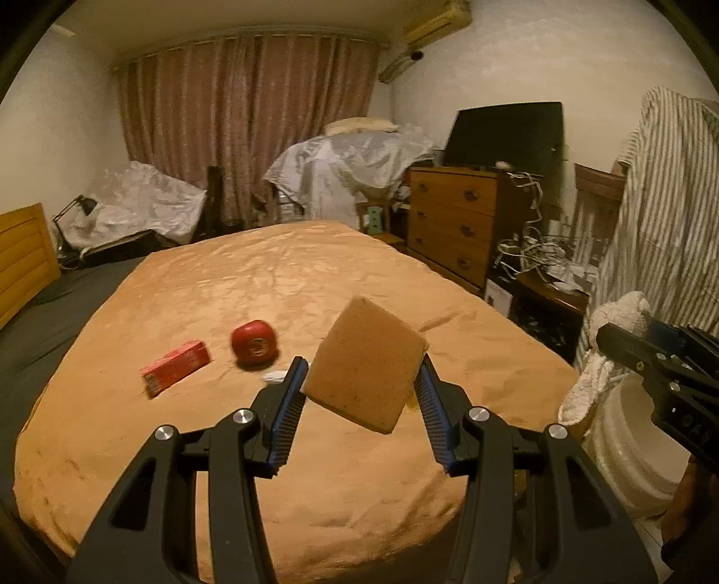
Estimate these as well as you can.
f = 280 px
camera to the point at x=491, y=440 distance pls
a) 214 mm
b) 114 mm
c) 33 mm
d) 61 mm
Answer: d) 61 mm
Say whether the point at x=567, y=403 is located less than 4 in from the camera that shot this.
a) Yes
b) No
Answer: b) No
